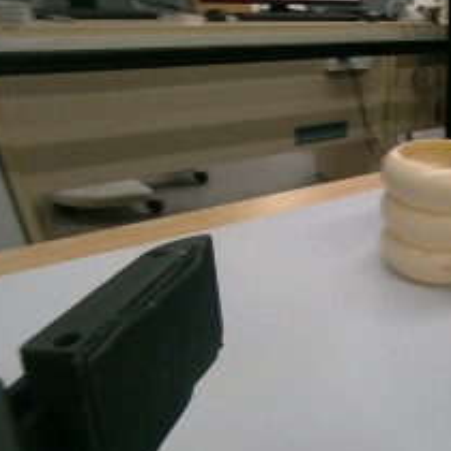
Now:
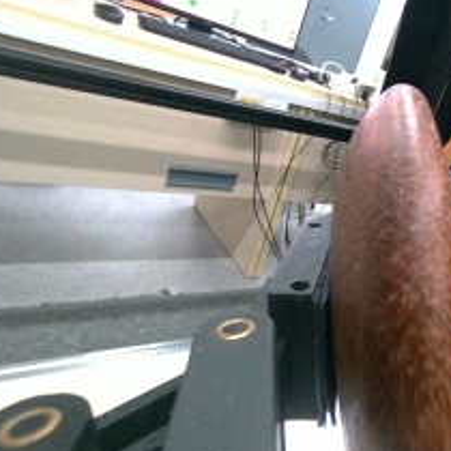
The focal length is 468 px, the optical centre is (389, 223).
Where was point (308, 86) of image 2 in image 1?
[383, 24]
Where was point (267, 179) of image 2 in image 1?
[372, 118]
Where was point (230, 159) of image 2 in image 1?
[339, 109]
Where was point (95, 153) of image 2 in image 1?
[239, 130]
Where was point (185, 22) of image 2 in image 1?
[268, 6]
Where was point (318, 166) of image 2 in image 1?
[411, 96]
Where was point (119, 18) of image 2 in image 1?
[223, 17]
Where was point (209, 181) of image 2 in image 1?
[327, 132]
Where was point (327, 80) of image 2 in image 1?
[397, 17]
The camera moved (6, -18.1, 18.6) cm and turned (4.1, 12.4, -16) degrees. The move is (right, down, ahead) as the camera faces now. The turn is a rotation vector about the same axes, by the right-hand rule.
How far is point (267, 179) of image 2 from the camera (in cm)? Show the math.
Match in image 1: (372, 118)
Lens distortion: small
Corrected for the turn = (372, 118) rotated by (-4.1, -12.4, 16) degrees = (296, 135)
Disparity in y = 135 - 179 = -44 px
Pixels from centre = 135 - 223 = -88 px
Depth = (focal length * move down - pixels from centre * move ahead) / disparity = (468 * (-18.1) - (-88) * 18.6) / (-44) = (-8470.8 - (-1636.8)) / (-44) = -6834 / (-44) = 155.3 cm
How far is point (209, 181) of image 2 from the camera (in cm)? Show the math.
Match in image 1: (327, 132)
Lens distortion: small
Corrected for the turn = (327, 132) rotated by (-4.1, -12.4, 16) degrees = (247, 134)
Disparity in y = 134 - 181 = -47 px
Pixels from centre = 134 - 223 = -89 px
Depth = (focal length * move down - pixels from centre * move ahead) / disparity = (468 * (-18.1) - (-89) * 18.6) / (-47) = (-8470.8 - (-1655.4)) / (-47) = -6815.4 / (-47) = 145.0 cm
